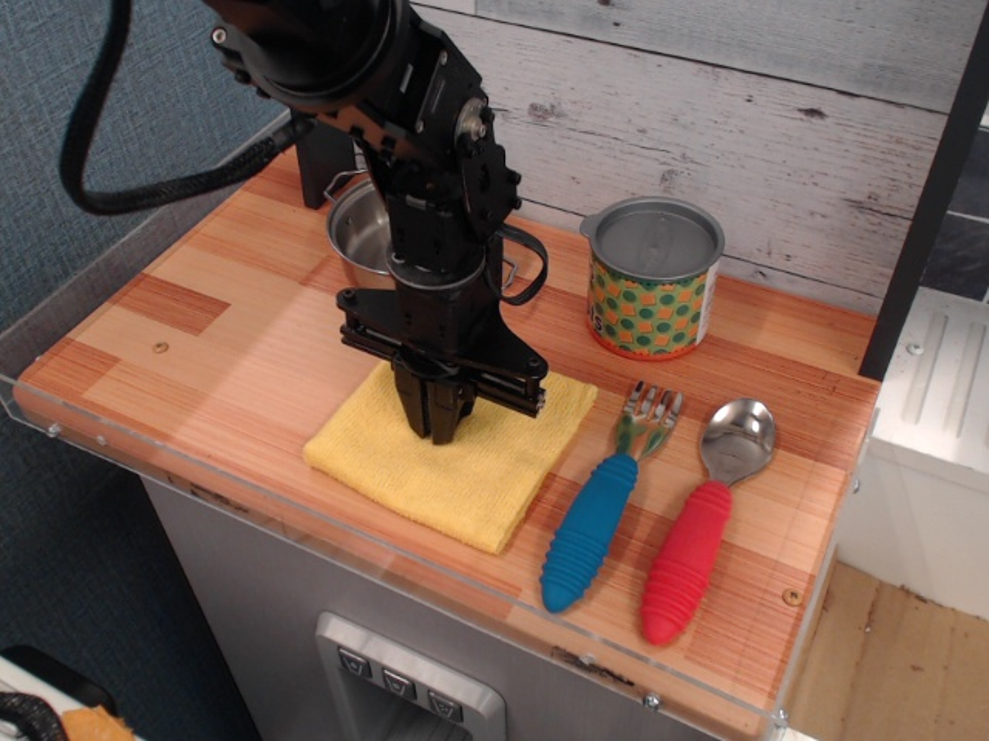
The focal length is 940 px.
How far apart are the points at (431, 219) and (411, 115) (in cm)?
6.3
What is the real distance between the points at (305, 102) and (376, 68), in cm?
2.2
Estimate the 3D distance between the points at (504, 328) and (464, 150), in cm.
11.0
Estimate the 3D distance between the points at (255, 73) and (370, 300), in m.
0.17
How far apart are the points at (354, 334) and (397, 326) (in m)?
0.03
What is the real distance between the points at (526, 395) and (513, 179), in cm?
9.5
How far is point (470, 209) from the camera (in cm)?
34.4
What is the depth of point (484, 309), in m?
0.42
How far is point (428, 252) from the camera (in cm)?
36.6
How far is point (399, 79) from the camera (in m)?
0.28
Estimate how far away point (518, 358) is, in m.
0.40
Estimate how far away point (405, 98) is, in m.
0.29
